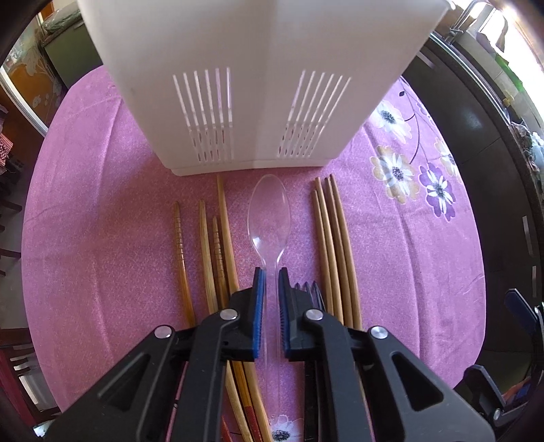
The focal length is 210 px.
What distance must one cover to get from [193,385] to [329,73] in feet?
0.408

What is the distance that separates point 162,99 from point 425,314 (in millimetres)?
255

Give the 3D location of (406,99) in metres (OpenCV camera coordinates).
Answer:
(0.209, -0.190, 0.227)

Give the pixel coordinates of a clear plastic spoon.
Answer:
(269, 211)

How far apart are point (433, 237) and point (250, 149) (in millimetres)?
197

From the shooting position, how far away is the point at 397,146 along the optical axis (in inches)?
7.51

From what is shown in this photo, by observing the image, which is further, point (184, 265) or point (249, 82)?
point (184, 265)

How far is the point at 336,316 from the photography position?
0.136 metres

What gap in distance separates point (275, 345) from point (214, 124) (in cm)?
14.5

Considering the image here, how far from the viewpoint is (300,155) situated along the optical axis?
14.2 centimetres

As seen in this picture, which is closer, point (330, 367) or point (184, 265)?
point (330, 367)

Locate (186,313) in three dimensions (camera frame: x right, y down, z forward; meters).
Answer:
(-0.057, 0.062, 0.127)

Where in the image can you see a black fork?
(308, 289)

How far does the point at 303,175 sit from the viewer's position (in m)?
0.165

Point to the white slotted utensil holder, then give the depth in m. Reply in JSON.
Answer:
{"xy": [252, 88], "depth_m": 0.078}

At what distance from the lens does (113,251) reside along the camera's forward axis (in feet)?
0.428

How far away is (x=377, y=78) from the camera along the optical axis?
0.070 m

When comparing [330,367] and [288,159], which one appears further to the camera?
[288,159]

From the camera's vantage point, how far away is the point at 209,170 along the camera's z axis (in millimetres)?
150

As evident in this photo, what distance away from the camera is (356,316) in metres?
0.136
